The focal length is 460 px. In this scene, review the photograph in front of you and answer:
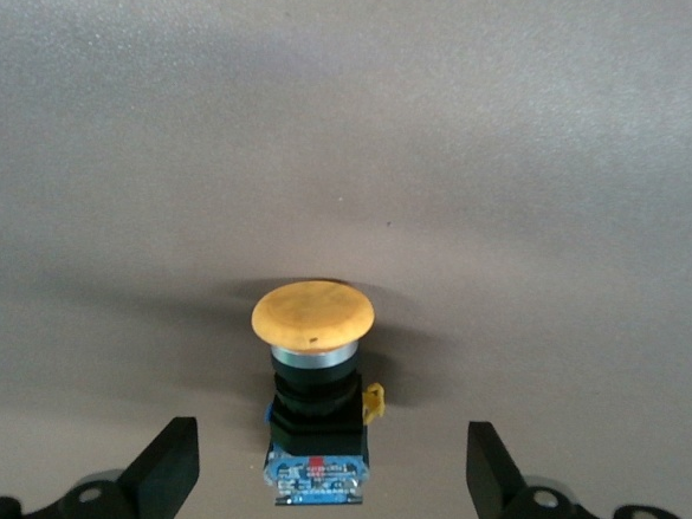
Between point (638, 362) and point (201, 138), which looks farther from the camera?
point (638, 362)

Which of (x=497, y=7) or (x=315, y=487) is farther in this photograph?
(x=315, y=487)

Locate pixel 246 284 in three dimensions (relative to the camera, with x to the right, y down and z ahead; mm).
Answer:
(-36, 9, 167)

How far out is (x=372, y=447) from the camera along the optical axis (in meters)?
0.191

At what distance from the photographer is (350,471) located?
159 millimetres

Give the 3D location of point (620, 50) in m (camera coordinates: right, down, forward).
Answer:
(0.085, -0.065, 0.140)

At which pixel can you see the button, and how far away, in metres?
[315, 385], 0.147 metres

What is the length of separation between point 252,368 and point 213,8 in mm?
124

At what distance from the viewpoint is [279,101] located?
146mm

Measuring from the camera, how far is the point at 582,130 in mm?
148

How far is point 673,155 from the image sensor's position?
150 millimetres

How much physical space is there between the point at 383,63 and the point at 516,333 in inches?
4.26

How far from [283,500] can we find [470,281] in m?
0.104

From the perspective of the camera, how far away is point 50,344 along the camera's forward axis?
176mm

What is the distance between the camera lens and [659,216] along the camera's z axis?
0.157 metres

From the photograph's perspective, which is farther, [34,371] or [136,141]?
[34,371]

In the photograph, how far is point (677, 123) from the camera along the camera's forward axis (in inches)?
5.78

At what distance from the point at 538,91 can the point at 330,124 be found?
0.067 meters
